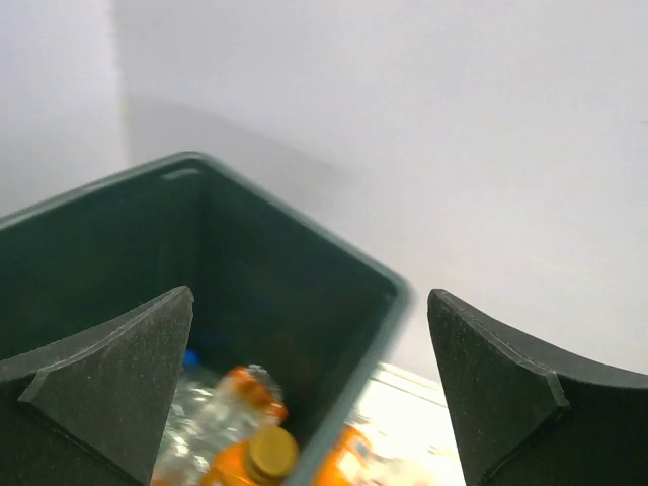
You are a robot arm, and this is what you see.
To grasp the orange juice bottle at (268, 468), the jaws have to slide left.
